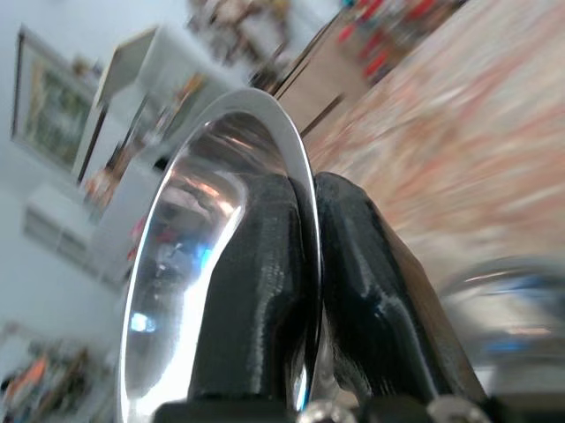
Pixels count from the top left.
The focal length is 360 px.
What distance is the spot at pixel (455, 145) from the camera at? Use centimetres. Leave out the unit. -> 40.9
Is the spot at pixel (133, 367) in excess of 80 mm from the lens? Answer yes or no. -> Yes
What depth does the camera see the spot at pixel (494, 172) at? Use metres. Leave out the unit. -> 0.338
